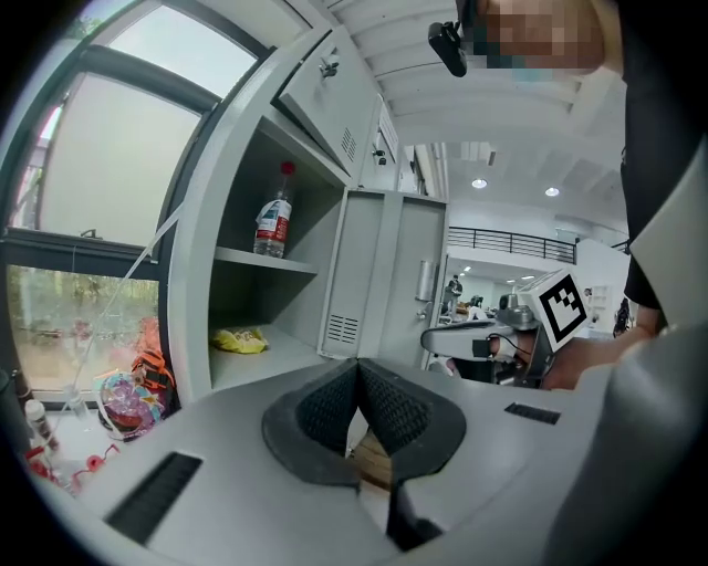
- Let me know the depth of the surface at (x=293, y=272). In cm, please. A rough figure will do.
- 48 centimetres
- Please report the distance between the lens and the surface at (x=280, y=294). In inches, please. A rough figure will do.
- 20 inches
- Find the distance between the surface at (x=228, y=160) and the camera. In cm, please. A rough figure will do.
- 16 centimetres
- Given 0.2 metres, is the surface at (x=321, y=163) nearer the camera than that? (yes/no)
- no
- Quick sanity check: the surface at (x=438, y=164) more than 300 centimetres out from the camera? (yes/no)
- yes
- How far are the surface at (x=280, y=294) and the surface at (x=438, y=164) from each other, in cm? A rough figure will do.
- 496 centimetres
